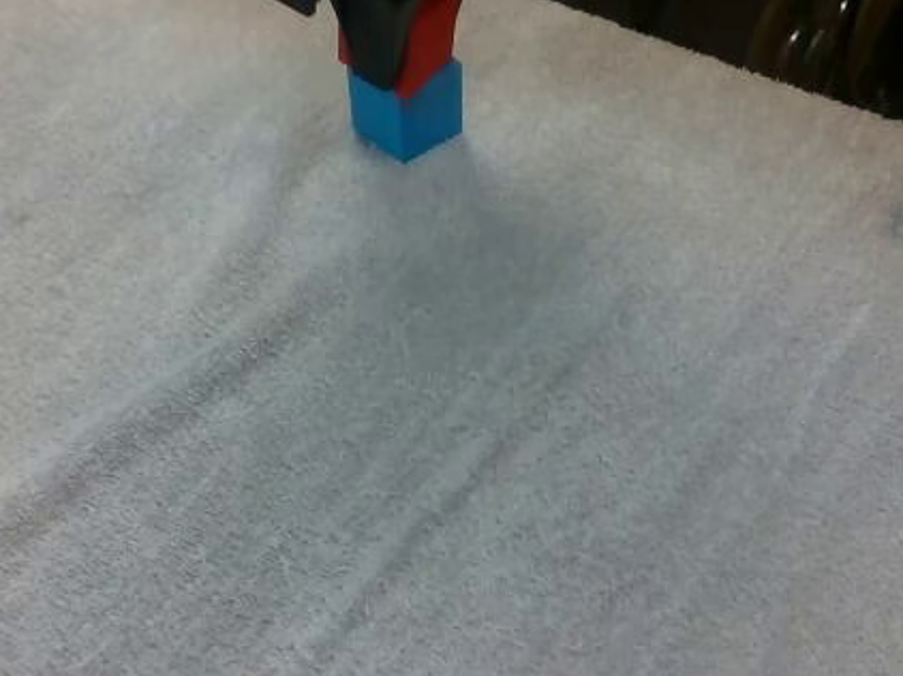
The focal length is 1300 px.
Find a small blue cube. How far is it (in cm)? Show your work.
Position in the image: (411, 127)
Endpoints: (354, 119), (460, 108)
Apparent size = √((460 - 354)² + (119 - 108)²) = 107 px
True size ≈ 5.5 cm
Depth = focal length · true size / apparent size = 1300 · 5.5 / 107 = 66.8 cm
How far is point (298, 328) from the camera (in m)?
0.59
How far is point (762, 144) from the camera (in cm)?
67.1
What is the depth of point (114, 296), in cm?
59.9
